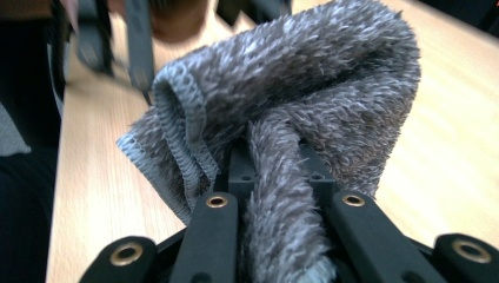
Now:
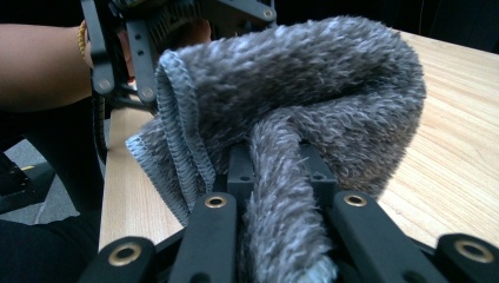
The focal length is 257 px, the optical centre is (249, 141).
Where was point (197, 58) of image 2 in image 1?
moved
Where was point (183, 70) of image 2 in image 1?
moved
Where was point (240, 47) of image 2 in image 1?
moved
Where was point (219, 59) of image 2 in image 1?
moved
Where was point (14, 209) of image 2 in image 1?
out of view
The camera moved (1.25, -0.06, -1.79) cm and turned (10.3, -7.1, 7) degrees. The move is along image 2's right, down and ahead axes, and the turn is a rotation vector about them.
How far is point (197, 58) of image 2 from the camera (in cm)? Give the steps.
Same point in image 1: it moved, so can't triangulate
Depth by eye ≈ 7.6 cm
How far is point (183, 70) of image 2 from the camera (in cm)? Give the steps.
Same point in image 1: it moved, so can't triangulate
Depth by eye ≈ 7.5 cm
